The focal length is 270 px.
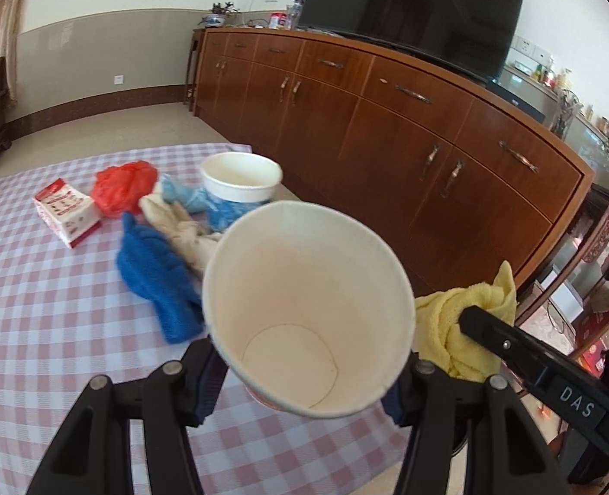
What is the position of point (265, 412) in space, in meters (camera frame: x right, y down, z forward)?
(-0.027, 0.115, 0.157)

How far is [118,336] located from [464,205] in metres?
0.847

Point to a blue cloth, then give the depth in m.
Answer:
(157, 283), 0.173 m

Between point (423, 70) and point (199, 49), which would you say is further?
point (199, 49)

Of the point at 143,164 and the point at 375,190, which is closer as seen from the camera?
the point at 143,164

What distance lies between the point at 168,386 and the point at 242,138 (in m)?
1.589

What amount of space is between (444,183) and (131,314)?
82.8cm

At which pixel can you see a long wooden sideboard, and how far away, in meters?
(391, 127), 0.787 meters

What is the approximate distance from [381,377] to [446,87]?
33.03 inches

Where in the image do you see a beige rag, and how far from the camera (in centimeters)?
(183, 222), 22.9 centimeters

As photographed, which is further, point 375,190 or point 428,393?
point 375,190

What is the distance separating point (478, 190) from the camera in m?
0.642

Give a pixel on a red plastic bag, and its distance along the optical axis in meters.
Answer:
[125,185], 0.225 meters

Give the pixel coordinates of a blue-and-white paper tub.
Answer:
(240, 183)

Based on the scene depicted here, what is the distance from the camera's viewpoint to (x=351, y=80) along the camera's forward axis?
0.826 metres

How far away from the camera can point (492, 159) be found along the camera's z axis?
578 millimetres

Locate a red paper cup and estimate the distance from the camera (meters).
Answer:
(309,326), 0.125 meters

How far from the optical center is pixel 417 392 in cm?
6.9

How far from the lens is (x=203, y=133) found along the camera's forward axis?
163.1cm

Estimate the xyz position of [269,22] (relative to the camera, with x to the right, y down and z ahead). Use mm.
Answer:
(-234, -1590, 1351)

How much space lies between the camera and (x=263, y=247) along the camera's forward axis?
9.8 centimetres

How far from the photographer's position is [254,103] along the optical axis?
4.160 feet

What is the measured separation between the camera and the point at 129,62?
150.3 centimetres
